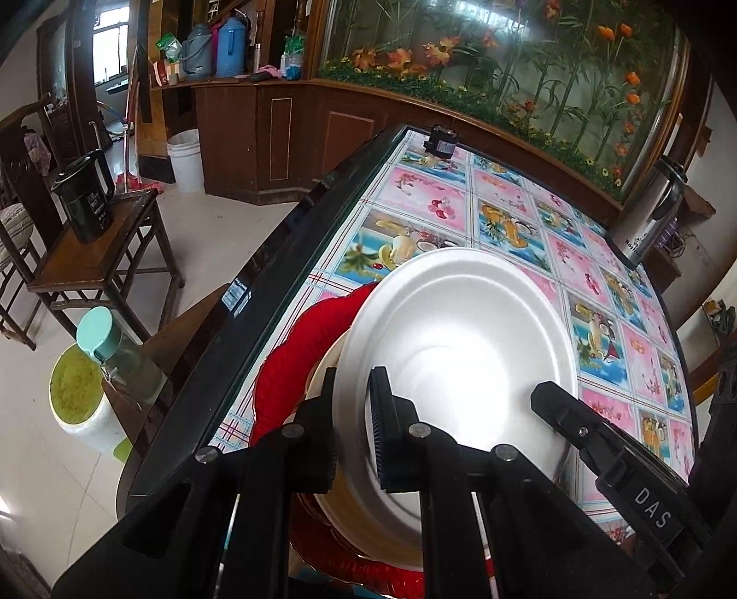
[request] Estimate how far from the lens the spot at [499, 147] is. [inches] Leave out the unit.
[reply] 40.5
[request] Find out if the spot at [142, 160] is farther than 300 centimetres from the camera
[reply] no
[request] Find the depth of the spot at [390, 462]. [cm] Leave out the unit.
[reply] 6.7
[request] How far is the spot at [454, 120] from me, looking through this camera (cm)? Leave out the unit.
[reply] 101.5
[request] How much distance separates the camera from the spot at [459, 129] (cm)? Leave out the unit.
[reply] 103.9
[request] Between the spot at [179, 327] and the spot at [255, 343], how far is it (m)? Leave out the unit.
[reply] 0.364
